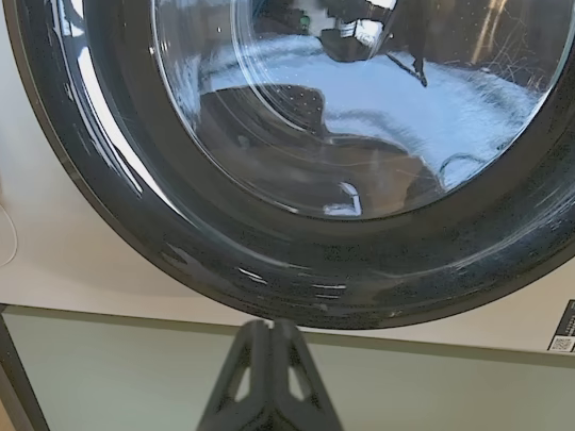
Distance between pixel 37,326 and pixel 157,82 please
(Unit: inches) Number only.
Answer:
13.9
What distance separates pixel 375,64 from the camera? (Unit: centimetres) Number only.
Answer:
41.1
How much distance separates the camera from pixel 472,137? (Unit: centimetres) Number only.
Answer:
41.7
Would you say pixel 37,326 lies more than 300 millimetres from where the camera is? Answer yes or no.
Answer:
yes
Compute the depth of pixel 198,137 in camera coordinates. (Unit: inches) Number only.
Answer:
17.3
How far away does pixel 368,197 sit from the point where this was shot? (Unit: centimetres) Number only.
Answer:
44.8
